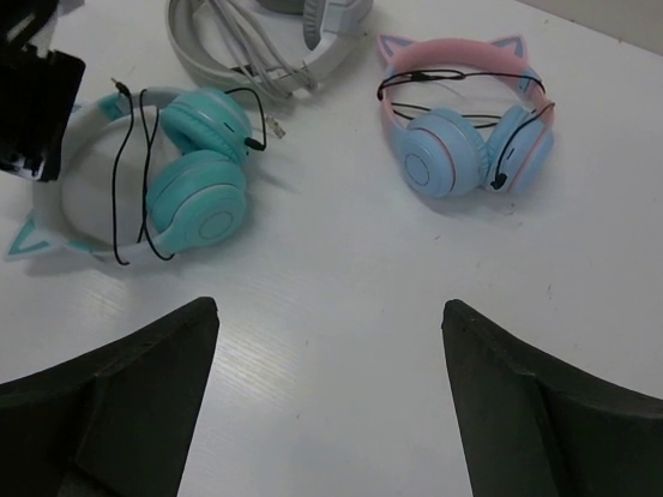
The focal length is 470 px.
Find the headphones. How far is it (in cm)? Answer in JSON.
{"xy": [446, 159], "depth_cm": 41.4}
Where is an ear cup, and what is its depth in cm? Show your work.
Pixel: (196, 198)
Edges: (153, 221), (245, 180)
Size in the image = √((245 − 153)² + (221 − 180)²) = 101 px
Real size ≈ 8.4 cm
Distance from the camera = focal length × real size ÷ size in the image = 470 × 8.4 ÷ 101 = 39.1 cm
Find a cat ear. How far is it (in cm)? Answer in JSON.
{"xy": [390, 45], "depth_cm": 51.6}
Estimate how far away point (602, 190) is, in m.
0.494
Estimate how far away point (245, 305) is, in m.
0.423
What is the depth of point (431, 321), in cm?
42.9
